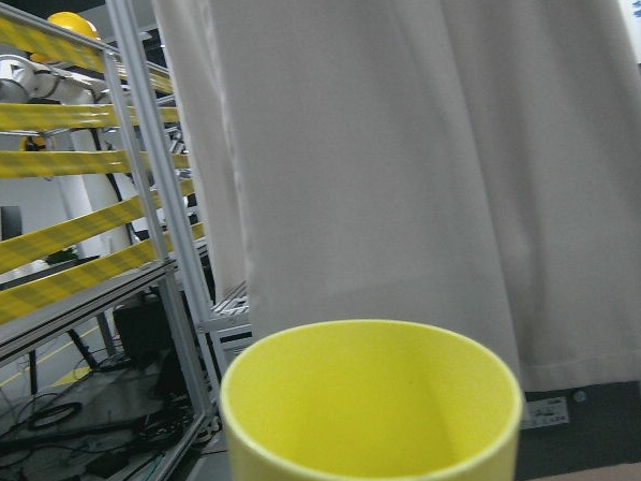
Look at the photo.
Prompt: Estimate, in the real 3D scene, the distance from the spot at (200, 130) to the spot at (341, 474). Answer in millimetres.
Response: 990 mm.

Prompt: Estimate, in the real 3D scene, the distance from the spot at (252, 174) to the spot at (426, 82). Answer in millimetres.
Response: 315 mm.

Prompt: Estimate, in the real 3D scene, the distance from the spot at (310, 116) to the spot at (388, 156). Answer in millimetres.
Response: 146 mm.

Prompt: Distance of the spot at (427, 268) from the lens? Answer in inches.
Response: 32.6 in.

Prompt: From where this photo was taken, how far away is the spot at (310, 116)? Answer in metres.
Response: 0.829 m.

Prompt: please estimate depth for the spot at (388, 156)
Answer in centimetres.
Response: 81.6 cm.

